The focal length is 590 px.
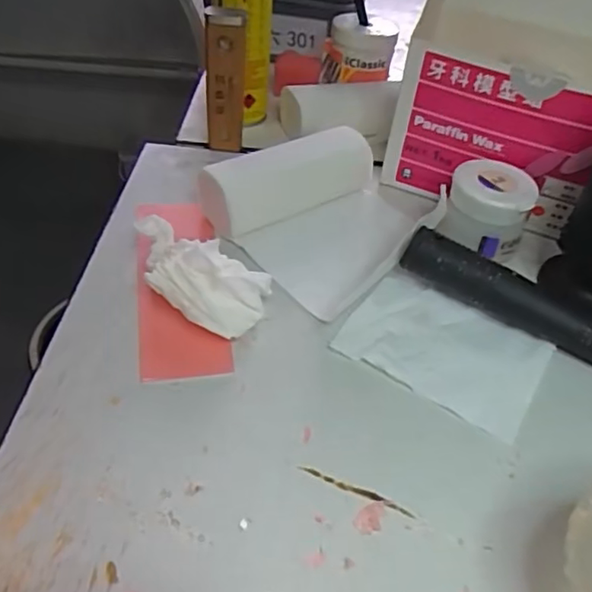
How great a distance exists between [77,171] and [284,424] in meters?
1.50

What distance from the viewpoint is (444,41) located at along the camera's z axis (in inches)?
15.45

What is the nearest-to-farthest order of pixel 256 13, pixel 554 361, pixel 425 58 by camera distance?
pixel 554 361 < pixel 425 58 < pixel 256 13

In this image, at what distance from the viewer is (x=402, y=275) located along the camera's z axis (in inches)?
13.87

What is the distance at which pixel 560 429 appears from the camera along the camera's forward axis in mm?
287

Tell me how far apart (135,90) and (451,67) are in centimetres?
127.0

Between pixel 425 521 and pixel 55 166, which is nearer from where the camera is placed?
pixel 425 521

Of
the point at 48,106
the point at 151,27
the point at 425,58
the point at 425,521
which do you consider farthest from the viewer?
the point at 48,106

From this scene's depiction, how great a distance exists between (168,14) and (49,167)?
61.1 centimetres

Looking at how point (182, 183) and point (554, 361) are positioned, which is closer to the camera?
point (554, 361)

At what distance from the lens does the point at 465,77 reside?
0.35m

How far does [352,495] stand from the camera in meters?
0.26

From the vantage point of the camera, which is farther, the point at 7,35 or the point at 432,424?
the point at 7,35

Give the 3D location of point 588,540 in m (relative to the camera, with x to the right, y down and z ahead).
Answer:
(0.097, 0.081, 0.195)

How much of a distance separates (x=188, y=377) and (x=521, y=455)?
0.540 ft

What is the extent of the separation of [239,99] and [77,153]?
52.66 inches

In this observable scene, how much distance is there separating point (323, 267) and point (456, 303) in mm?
81

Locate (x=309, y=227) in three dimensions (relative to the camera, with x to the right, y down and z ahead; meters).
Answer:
(0.009, -0.044, 0.378)

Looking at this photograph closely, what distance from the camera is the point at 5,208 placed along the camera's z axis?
5.069ft

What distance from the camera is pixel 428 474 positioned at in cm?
26.6

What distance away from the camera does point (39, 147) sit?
5.174 ft

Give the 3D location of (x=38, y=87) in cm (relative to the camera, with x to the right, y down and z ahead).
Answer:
(-63.8, -51.6, 145.7)

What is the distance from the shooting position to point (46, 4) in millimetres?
1225
